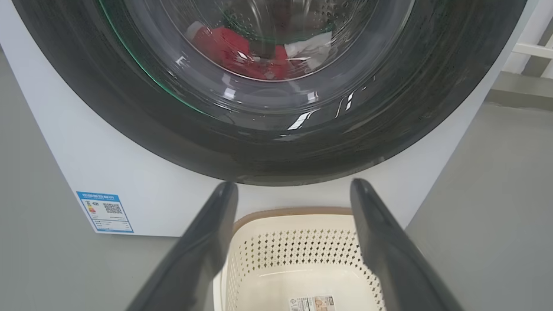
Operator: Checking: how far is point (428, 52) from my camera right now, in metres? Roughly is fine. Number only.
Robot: 0.27
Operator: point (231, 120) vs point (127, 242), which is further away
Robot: point (127, 242)
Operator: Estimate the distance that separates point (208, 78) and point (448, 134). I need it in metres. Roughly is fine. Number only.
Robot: 0.34
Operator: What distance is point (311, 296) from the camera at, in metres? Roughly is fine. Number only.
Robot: 0.51
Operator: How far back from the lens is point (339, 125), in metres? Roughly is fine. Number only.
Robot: 0.34
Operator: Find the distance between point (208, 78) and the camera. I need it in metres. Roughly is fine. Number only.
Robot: 0.36
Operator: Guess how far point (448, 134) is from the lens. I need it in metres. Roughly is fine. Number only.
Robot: 0.39
